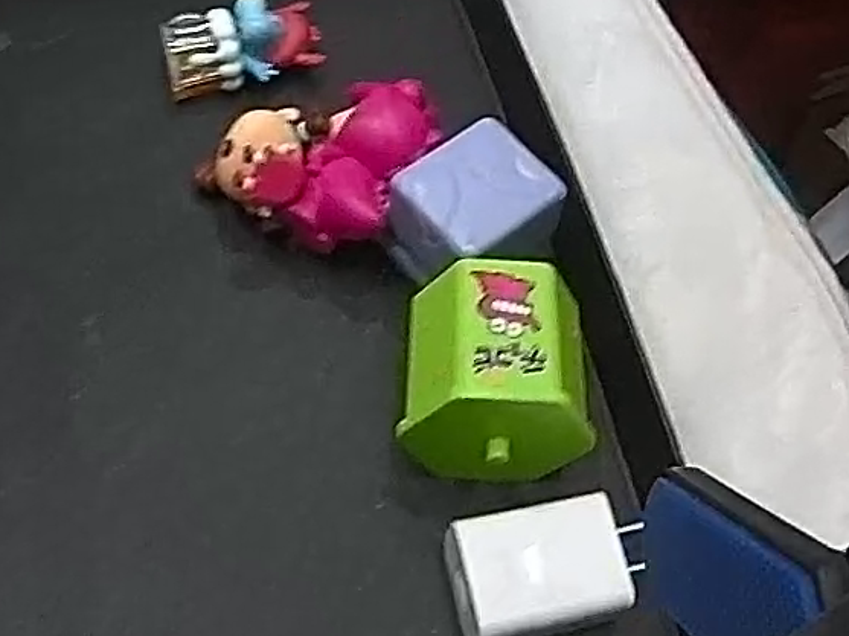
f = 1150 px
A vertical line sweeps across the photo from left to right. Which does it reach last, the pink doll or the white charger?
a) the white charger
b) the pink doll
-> a) the white charger
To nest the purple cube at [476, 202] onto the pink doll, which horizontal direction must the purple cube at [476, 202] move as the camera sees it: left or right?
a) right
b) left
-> b) left
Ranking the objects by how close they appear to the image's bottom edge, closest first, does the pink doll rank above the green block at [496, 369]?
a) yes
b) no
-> b) no
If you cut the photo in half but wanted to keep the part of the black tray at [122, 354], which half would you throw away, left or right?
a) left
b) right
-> b) right
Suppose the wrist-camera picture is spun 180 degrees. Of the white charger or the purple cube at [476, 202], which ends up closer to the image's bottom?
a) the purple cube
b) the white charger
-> a) the purple cube
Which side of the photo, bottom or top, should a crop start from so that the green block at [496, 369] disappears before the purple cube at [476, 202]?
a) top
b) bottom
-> b) bottom
